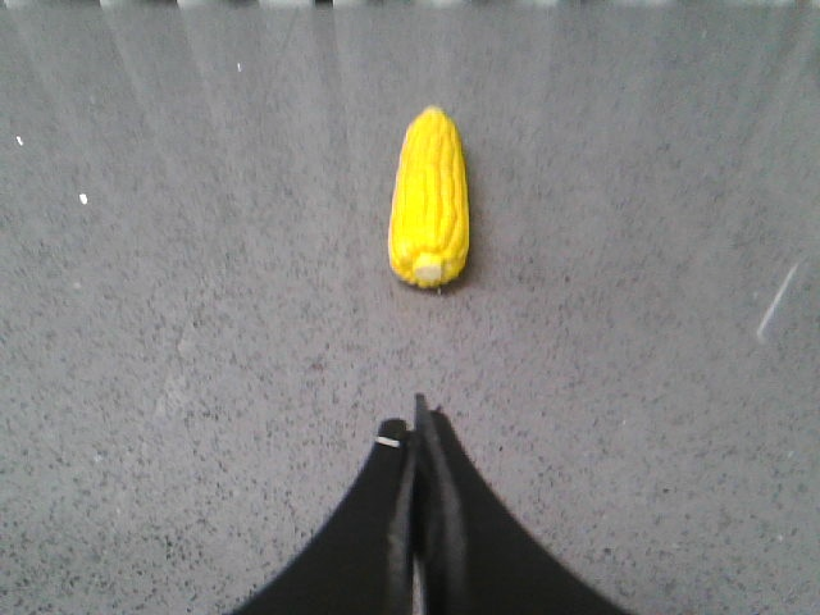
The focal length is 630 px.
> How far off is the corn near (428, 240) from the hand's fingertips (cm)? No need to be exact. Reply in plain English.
26cm away.
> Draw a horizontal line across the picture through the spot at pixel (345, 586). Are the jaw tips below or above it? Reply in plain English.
The jaw tips appear above the spot at pixel (345, 586) in the picture.
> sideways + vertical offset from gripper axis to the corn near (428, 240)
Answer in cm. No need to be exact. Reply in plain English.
Shift 1cm to the right and 3cm down.
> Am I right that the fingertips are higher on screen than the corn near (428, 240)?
No.
